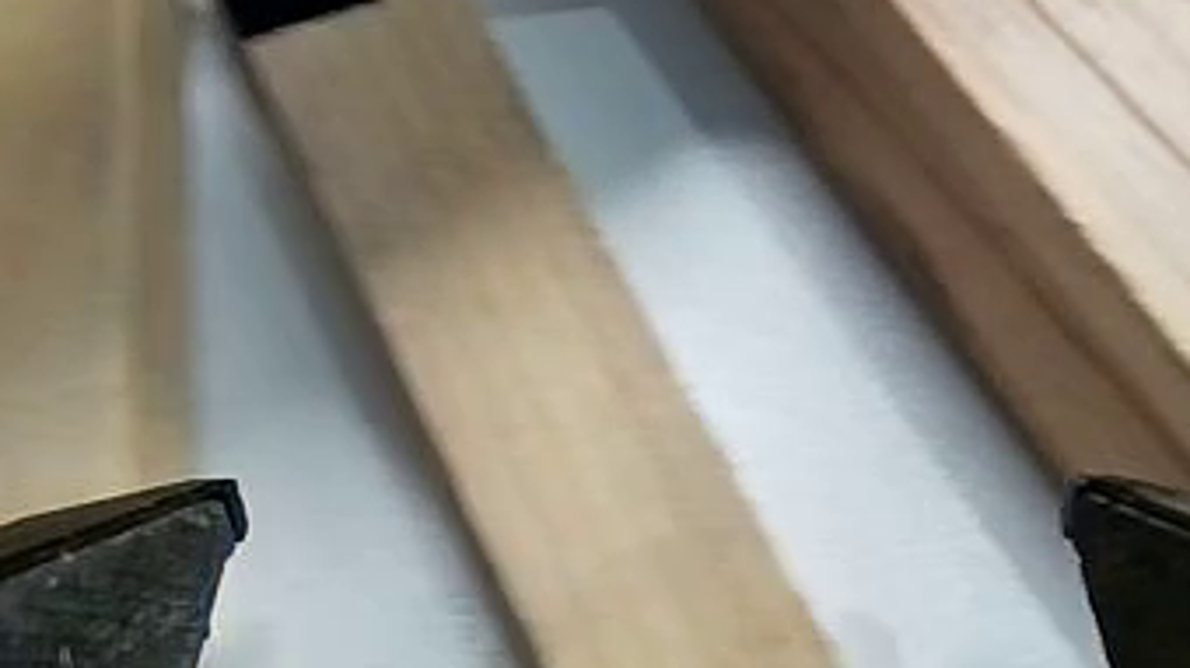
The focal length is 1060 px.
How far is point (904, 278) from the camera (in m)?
0.13
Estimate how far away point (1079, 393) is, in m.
0.12
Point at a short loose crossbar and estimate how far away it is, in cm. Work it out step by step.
Position in the image: (551, 547)
Endpoints: (462, 527), (694, 412)
Size in the image = sqrt((694 - 462)^2 + (527 - 412)^2) = 259 px
Real size ≈ 2.8 cm
Distance = focal length * real size / size in the image = 1060 * 2.8 / 259 = 11.5 cm
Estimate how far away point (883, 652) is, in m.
0.12
